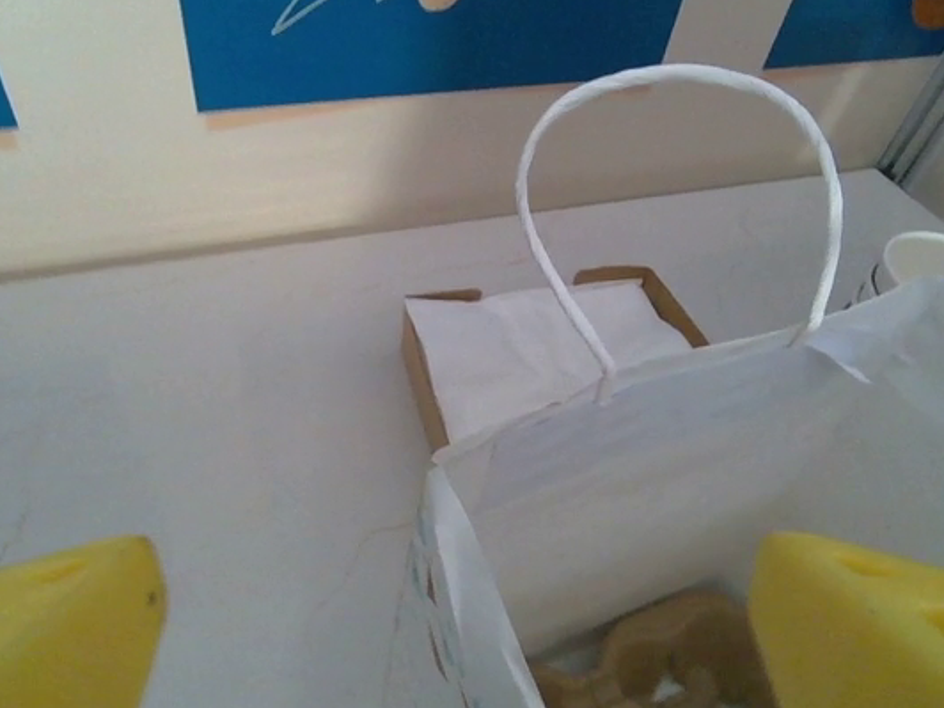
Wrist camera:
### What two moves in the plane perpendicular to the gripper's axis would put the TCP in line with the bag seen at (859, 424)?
right: 17.4 cm, down: 10.0 cm

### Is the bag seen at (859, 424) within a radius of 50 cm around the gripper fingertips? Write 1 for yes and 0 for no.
1

